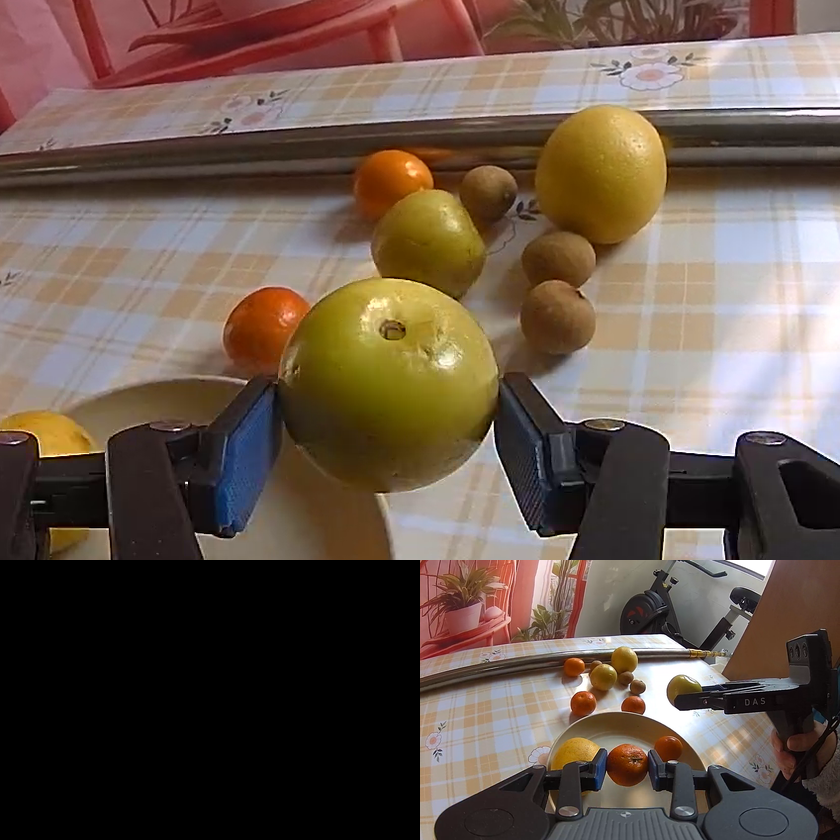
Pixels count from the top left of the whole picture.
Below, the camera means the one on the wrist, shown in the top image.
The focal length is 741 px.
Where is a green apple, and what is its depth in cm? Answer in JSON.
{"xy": [389, 382], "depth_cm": 12.9}
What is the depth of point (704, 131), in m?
0.318
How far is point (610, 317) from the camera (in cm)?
28.0
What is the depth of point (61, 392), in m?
0.329
